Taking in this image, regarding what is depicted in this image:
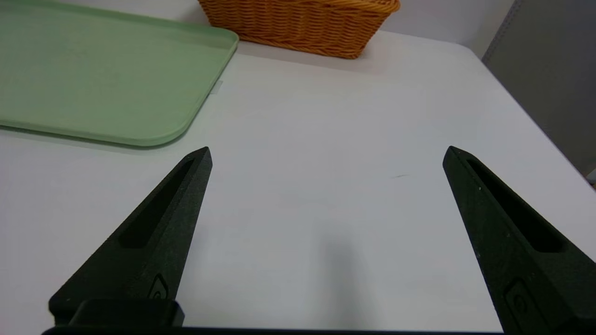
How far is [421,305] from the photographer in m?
0.185

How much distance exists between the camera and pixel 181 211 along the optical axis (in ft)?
0.290

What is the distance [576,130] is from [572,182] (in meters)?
0.504

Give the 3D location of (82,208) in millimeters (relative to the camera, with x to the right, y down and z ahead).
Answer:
(-148, 27, 204)

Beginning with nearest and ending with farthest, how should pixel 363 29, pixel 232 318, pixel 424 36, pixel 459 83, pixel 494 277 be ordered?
1. pixel 494 277
2. pixel 232 318
3. pixel 363 29
4. pixel 459 83
5. pixel 424 36

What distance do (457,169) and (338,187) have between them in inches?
5.72

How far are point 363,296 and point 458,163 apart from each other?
113 mm

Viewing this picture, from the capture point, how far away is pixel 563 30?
569 mm

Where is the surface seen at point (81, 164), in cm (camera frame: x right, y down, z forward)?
(-17.0, -0.4, 23.3)

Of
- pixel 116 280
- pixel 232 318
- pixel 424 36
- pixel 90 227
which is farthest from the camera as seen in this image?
pixel 424 36

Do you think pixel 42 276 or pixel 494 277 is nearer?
pixel 494 277

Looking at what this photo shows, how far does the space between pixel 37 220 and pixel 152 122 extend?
120mm

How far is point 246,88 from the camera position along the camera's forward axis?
0.350 m

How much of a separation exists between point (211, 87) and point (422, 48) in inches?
15.42

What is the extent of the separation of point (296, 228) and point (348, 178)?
7.2 cm

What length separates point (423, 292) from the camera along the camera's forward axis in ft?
0.631

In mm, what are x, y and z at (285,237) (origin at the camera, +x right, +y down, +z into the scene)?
(-10, 47, 210)

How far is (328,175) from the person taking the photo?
0.261 metres

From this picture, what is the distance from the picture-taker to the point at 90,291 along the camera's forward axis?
6.0 cm

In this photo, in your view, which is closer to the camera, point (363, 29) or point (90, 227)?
point (90, 227)

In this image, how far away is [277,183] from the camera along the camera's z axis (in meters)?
0.246

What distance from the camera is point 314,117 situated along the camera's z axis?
325 mm

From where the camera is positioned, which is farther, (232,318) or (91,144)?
(91,144)
